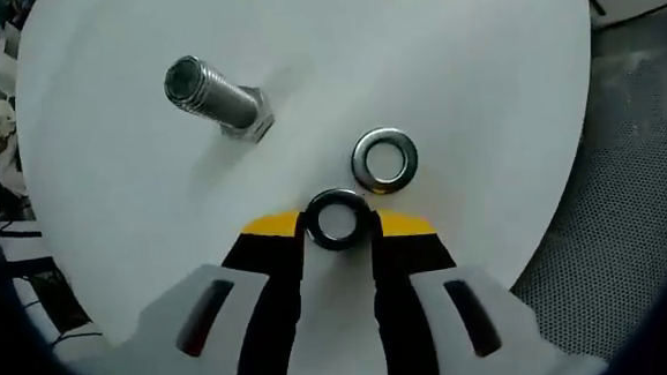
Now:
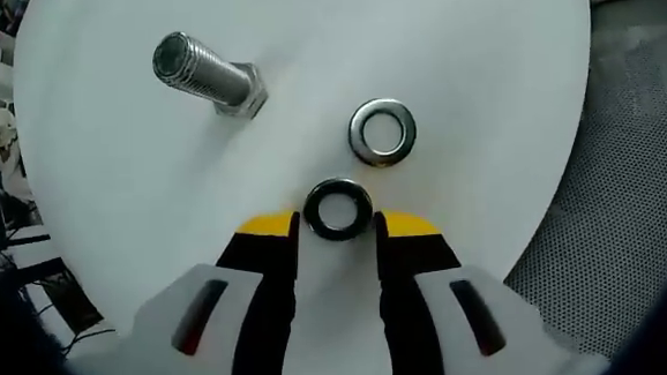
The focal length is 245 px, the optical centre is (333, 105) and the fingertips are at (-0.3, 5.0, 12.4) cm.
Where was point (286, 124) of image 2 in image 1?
[291, 148]
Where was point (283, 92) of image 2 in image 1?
[288, 117]
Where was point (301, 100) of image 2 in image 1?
[307, 126]
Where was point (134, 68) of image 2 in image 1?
[139, 83]
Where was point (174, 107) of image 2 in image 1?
[180, 125]
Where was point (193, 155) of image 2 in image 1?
[196, 172]
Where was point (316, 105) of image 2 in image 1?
[321, 132]
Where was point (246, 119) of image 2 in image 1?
[252, 142]
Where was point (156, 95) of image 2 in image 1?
[162, 110]
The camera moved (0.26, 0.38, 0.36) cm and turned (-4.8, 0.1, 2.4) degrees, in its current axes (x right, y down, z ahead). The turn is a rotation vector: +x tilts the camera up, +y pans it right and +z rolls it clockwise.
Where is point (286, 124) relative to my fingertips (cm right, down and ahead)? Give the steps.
Match in image 1: (291, 148)
Lens distortion: small
Without the rotation = (291, 148) rotated by (4.8, -0.1, -2.4) degrees = (292, 129)
Disparity in x = 292 - 286 = 6 px, too small to triangulate
Estimated depth ~ 13.1 cm
Right of the camera = (x - centre x) * depth / focal length = (286 - 333) * 13.1 / 245 = -2.5 cm
Down from the camera = (y - centre y) * depth / focal length = (124 - 105) * 13.1 / 245 = 1.0 cm
Offset = (right, down, depth) - fingertips = (-2.5, 1.0, 13.1) - (-0.3, 5.0, 12.4) = (-2.2, -4.0, 0.7) cm
Would the fingertips close on that exact spot? no
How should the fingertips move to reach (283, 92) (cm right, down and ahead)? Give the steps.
Match in image 1: (288, 117)
Lens distortion: small
Without the rotation = (288, 117) rotated by (4.8, -0.1, -2.4) degrees = (288, 98)
Disparity in y = 98 - 92 = 6 px, too small to triangulate
Estimated depth ~ 13.4 cm
Right of the camera = (x - centre x) * depth / focal length = (283 - 333) * 13.4 / 245 = -2.7 cm
Down from the camera = (y - centre y) * depth / focal length = (92 - 105) * 13.4 / 245 = -0.7 cm
Offset = (right, down, depth) - fingertips = (-2.7, -0.7, 13.4) - (-0.3, 5.0, 12.4) = (-2.4, -5.7, 1.0) cm
Would the fingertips close on that exact spot? no
